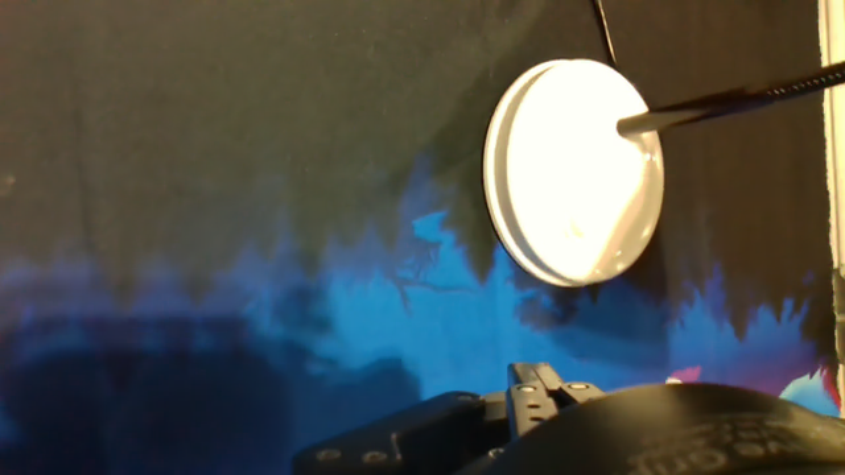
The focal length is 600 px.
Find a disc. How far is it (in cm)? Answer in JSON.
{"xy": [573, 177], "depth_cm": 36.4}
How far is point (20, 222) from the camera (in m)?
0.232
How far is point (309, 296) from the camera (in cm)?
29.6
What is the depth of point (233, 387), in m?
0.275
